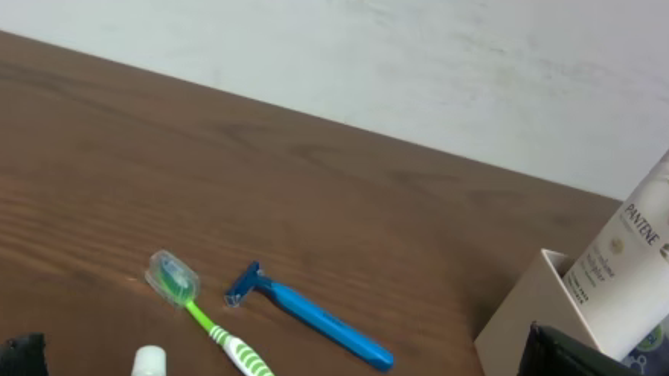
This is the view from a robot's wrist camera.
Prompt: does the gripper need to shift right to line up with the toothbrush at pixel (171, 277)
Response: No

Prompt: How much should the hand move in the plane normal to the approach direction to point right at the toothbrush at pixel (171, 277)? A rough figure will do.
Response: Left: 7 centimeters, down: 12 centimeters

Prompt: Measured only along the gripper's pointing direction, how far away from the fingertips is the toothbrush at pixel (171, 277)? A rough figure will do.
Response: 18 centimeters

